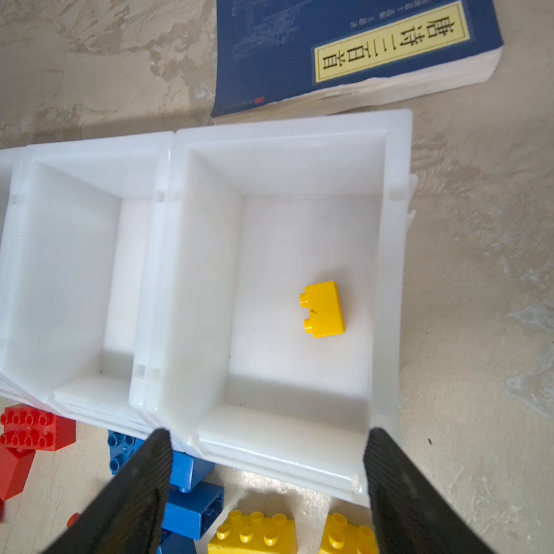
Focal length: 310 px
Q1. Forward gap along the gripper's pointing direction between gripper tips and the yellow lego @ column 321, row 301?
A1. 0.108 m

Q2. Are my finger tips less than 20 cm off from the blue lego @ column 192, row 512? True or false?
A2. true

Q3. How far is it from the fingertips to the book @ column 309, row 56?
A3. 0.234 m

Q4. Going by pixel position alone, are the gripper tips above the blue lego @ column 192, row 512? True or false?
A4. true

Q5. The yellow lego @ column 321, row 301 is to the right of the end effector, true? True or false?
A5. true

